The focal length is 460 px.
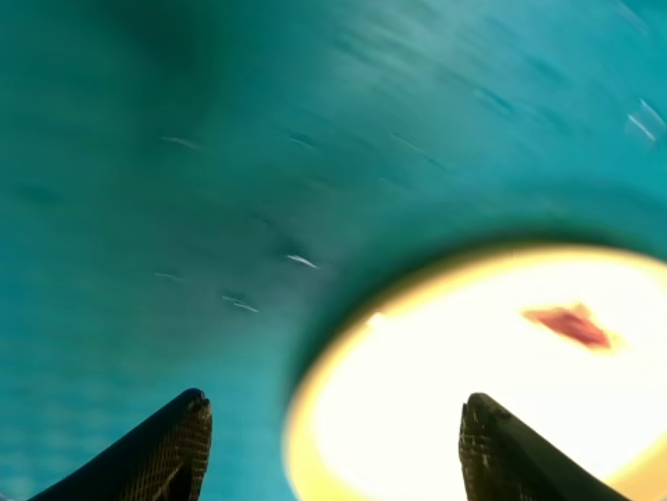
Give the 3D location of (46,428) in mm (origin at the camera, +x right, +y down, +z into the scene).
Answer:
(-126, 78, 199)

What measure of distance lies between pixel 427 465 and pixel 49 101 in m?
0.217

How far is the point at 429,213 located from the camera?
0.157 metres

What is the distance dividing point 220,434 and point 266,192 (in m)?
0.119

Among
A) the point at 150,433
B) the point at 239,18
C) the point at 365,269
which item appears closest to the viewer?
the point at 150,433

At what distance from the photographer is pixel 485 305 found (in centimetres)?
17.7

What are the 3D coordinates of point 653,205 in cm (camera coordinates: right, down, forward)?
(11.4, -1.6, 16.0)

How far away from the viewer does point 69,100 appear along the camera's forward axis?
0.134 m

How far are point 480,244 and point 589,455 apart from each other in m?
0.143

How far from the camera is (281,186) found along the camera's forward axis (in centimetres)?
15.0

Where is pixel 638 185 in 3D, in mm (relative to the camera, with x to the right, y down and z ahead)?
(106, -23, 156)

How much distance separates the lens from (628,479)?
23.4 cm

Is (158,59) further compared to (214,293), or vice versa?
(214,293)

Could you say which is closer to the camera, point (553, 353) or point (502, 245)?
point (502, 245)

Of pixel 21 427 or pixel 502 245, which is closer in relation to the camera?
pixel 502 245

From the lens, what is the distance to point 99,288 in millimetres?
165

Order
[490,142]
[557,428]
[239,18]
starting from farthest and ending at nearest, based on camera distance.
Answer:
[557,428]
[490,142]
[239,18]

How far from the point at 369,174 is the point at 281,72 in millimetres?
42

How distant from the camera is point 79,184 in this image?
0.146 metres

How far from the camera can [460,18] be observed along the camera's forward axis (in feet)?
0.421

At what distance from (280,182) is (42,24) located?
78 millimetres

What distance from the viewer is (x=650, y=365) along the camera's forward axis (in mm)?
197
